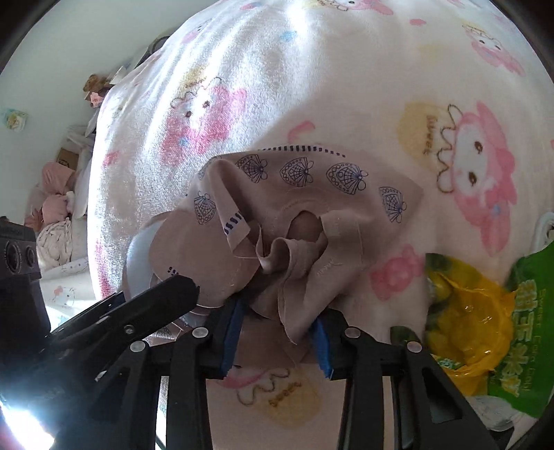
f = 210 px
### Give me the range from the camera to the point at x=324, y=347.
7.6 cm

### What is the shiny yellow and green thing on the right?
A plastic packet.

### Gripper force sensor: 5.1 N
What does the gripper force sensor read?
5.1 N

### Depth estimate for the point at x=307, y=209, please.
9.6 cm

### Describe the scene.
Black gripper fingers are at a crumpled mauve-brown cloth with a dotted edge and dark patterned shapes. It lies on pale fabric printed with pink cartoon characters. A shiny yellow and green packet is on the right, and more fabric is visible in the background on the left.

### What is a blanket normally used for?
It is used to cover someone and keep them warm, especially in bed.

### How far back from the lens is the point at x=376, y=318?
9.2 cm

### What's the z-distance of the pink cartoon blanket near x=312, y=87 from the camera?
10.9 cm

